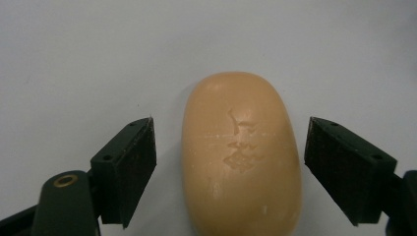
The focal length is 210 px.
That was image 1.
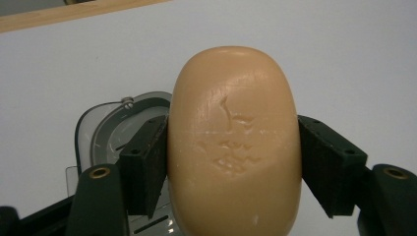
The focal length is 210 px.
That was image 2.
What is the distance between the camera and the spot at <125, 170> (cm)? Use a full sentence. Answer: The spot at <125, 170> sits 7cm from the camera.
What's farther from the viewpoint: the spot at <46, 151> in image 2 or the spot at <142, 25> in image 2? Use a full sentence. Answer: Comparing the spot at <142, 25> in image 2 and the spot at <46, 151> in image 2, the more distant object is the spot at <142, 25> in image 2.
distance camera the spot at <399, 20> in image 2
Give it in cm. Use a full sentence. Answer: In camera coordinates, the spot at <399, 20> in image 2 has a depth of 34cm.
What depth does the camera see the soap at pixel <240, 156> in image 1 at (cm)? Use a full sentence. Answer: As far as I can tell, the soap at pixel <240, 156> in image 1 is 10cm from the camera.
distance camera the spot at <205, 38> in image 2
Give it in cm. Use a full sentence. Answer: The depth at the spot at <205, 38> in image 2 is 29cm.
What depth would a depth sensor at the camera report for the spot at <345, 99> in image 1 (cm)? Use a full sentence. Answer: Along the camera's viewing axis, the spot at <345, 99> in image 1 is 14cm out.
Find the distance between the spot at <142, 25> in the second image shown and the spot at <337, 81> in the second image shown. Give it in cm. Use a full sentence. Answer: As the crow flies, the spot at <142, 25> in the second image shown to the spot at <337, 81> in the second image shown is 27cm.
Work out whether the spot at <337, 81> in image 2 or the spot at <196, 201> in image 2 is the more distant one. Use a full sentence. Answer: Of the spot at <337, 81> in image 2 and the spot at <196, 201> in image 2, the more remote from the camera is the spot at <337, 81> in image 2.
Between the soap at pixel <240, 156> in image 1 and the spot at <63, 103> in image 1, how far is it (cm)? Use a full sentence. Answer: The segment joining the spot at <63, 103> in image 1 and the soap at pixel <240, 156> in image 1 has a length of 12cm.
